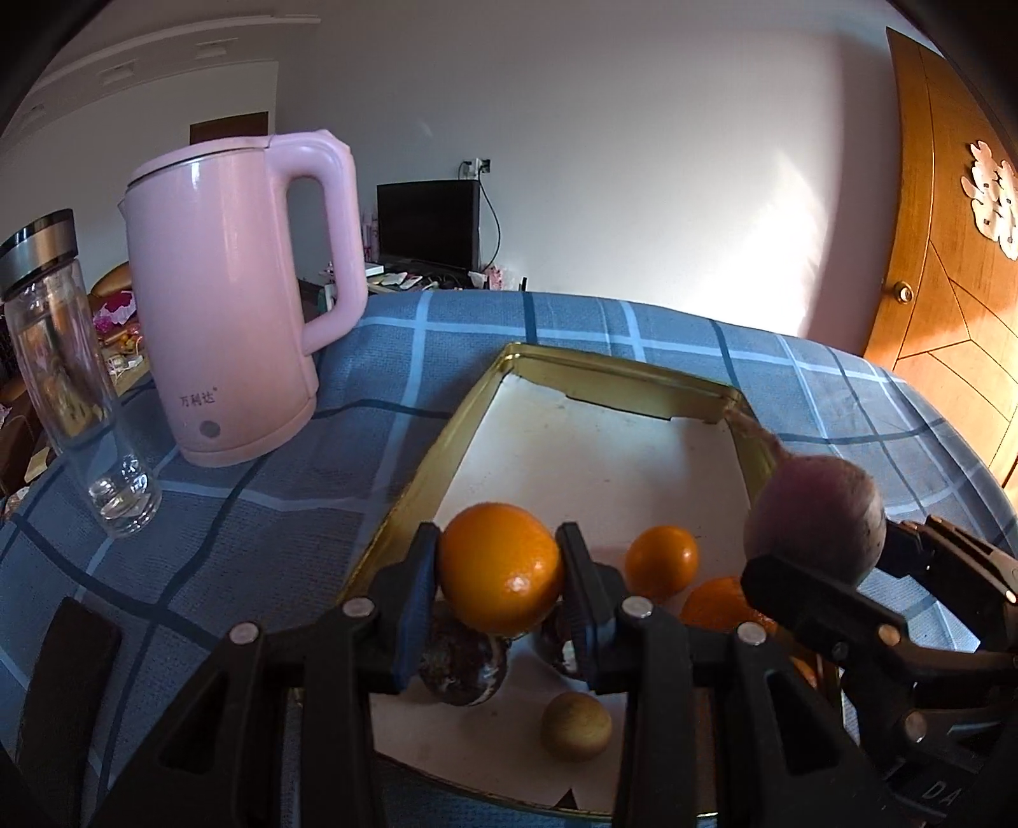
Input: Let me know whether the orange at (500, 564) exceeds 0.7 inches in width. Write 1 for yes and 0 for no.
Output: 1
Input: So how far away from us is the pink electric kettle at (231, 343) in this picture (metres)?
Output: 0.207 metres
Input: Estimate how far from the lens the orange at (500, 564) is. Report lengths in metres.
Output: 0.094 metres
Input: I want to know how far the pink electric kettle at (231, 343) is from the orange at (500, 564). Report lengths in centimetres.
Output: 22.9 centimetres
